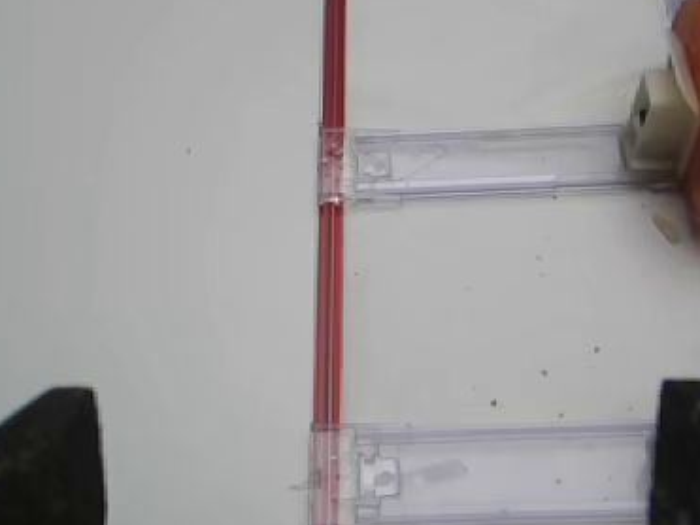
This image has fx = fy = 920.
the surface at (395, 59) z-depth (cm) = 43.7
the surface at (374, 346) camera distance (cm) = 36.0
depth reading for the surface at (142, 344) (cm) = 36.9
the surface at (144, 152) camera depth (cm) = 42.0
